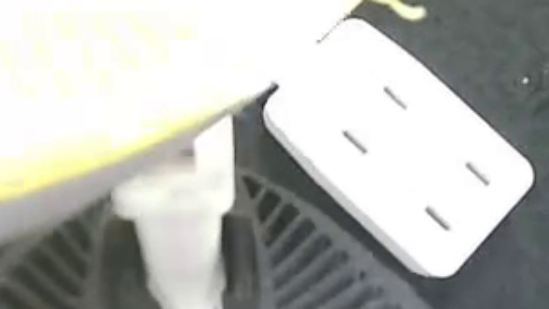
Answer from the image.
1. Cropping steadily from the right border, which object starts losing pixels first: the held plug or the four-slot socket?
the four-slot socket
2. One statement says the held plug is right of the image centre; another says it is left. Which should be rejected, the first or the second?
the first
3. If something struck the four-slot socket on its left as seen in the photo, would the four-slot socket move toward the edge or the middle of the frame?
the edge
